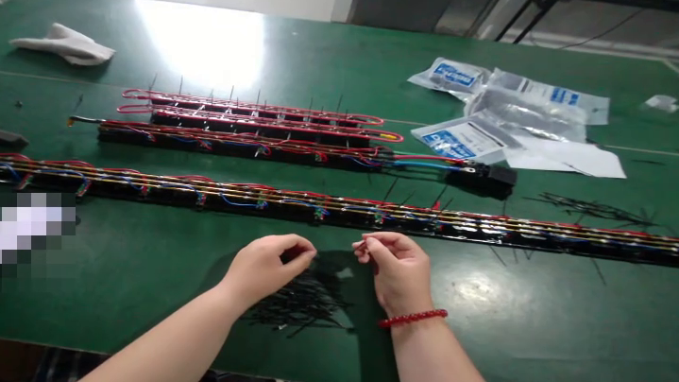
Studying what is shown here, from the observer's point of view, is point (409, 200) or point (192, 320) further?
point (409, 200)

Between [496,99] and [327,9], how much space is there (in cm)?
262.3

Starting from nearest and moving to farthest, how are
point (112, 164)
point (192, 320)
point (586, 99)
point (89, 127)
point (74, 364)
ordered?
point (192, 320)
point (74, 364)
point (112, 164)
point (89, 127)
point (586, 99)

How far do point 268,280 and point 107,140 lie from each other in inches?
18.08

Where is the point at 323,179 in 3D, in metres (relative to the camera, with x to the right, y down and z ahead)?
(-0.029, -0.025, 0.523)

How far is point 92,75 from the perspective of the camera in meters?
0.63

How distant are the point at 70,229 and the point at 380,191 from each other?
0.48 m

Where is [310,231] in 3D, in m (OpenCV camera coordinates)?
(-0.043, 0.079, 0.442)

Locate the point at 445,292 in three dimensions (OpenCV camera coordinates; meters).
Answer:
(0.134, 0.178, 0.428)

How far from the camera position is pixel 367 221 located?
46.4 cm

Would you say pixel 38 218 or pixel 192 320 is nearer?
pixel 192 320

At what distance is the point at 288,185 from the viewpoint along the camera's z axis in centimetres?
49.9

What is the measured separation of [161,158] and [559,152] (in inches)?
30.61

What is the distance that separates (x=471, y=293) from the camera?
0.43 metres

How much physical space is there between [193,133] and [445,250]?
1.558 ft

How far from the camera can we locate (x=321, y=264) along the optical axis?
40.5cm

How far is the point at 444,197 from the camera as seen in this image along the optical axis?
565mm

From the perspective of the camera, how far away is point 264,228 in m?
0.43

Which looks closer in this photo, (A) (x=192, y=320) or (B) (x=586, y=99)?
(A) (x=192, y=320)

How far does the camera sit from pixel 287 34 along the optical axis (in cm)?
90.6

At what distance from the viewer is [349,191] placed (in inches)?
20.18

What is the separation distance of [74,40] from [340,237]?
35.40 inches

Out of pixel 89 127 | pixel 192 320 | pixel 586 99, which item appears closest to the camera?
pixel 192 320
